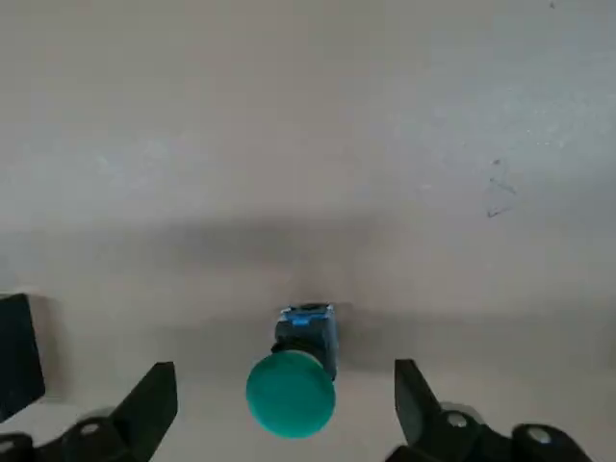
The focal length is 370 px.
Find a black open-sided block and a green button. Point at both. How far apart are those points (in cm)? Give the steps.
Black open-sided block: at (22, 384), depth ≈ 25.0 cm
Green button: at (290, 389), depth ≈ 15.7 cm
Offset in the image plane ≈ 18.9 cm
Depth offset = 25.0 - 15.7 = 9.3 cm
Straight-line distance = √(offset in the image plane² + depth offset²) = √(18.9² + 9.3²) = 21.1 cm
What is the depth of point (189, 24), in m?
0.221
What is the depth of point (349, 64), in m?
0.210
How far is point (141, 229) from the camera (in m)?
0.240
